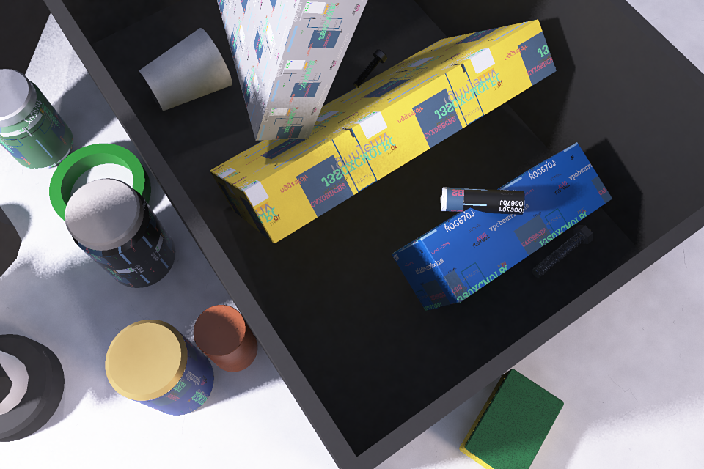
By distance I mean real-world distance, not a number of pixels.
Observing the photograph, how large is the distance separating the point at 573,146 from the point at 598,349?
209 millimetres

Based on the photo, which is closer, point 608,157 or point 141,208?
point 141,208

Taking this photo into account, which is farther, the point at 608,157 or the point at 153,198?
the point at 153,198

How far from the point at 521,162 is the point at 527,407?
0.910 ft

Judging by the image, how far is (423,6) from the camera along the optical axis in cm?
78.4

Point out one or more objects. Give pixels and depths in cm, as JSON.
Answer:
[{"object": "cup", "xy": [186, 72], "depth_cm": 68.0}, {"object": "cylinder", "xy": [225, 338], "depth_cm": 55.2}]

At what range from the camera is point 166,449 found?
0.595 metres

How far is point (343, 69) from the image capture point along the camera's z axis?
0.755 metres

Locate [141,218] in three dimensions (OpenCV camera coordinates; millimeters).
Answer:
(-188, -14, 560)

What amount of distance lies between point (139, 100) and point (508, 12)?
0.425m

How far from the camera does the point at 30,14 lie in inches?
40.48

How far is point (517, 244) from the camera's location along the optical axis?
0.549 meters

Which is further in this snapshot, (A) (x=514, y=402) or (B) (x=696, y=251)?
(B) (x=696, y=251)

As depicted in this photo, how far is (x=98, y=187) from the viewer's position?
1.840ft

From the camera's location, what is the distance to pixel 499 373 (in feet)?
1.337

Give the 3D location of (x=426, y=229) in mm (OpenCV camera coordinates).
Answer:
(81, -6, 679)

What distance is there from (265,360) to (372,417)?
11.9 centimetres

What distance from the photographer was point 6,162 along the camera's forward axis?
2.318ft
